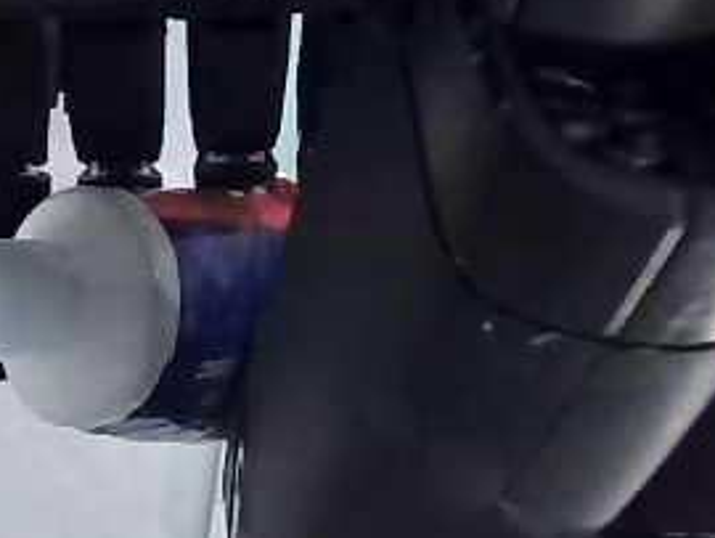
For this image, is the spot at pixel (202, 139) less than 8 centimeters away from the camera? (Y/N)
N
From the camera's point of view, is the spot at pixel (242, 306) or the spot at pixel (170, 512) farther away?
spot at pixel (170, 512)
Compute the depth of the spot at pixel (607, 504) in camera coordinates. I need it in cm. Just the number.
7.1
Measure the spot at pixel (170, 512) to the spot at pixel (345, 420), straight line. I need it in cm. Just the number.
63.7
